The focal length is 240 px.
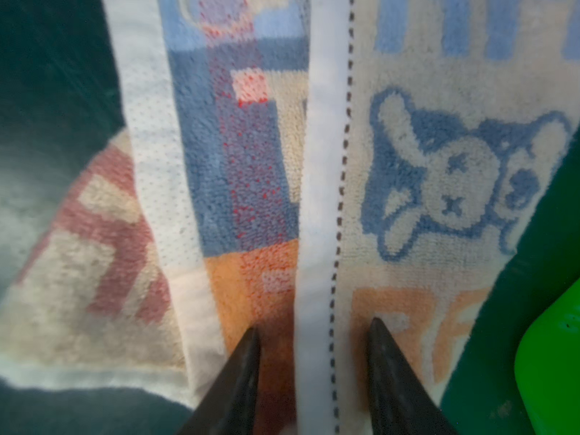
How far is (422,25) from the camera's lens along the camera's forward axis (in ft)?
0.264

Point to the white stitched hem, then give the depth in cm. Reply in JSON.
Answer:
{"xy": [322, 189], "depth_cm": 8.8}

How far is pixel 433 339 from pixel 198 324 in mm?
106

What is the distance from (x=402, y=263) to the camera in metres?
0.101

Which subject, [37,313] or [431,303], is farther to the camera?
[431,303]

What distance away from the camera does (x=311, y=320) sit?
96 mm

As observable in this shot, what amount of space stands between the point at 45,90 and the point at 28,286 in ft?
0.188

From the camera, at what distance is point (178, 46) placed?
0.073 meters

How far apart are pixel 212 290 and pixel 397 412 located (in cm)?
6.5

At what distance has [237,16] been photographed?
0.073m

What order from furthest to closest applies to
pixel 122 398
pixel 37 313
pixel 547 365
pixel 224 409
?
pixel 547 365 > pixel 122 398 > pixel 37 313 > pixel 224 409

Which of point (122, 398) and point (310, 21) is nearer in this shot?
point (310, 21)

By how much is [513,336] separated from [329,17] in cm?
21.3

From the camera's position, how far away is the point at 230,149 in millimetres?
80

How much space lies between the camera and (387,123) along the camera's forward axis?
8.6 cm

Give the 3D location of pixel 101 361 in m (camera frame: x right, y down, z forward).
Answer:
(-0.066, 0.047, 0.092)

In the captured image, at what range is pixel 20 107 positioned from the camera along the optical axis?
0.245ft

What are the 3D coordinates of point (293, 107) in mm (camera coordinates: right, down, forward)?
(1, -35, 80)
